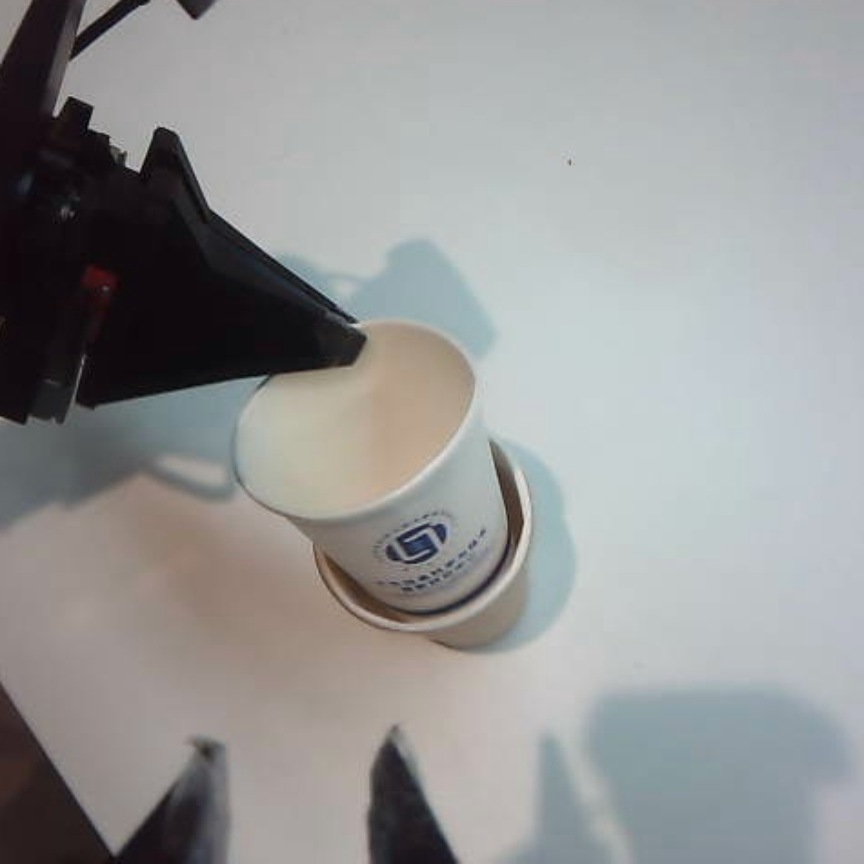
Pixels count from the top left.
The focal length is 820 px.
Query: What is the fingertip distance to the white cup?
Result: around 16.5 centimetres
